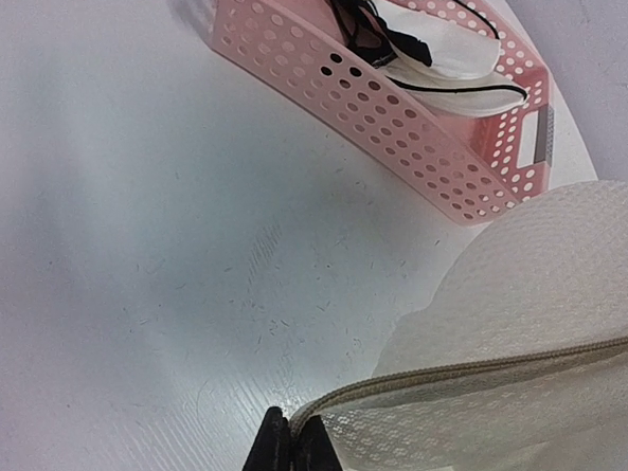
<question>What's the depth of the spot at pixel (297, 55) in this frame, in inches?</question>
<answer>8.6 in</answer>
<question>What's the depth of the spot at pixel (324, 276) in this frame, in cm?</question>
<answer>25.2 cm</answer>
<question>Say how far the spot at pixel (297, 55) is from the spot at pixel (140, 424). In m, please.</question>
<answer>0.258 m</answer>
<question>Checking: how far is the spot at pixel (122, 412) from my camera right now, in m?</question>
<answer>0.183 m</answer>
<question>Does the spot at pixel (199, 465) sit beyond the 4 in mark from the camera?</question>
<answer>yes</answer>
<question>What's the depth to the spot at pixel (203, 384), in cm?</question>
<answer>20.6 cm</answer>
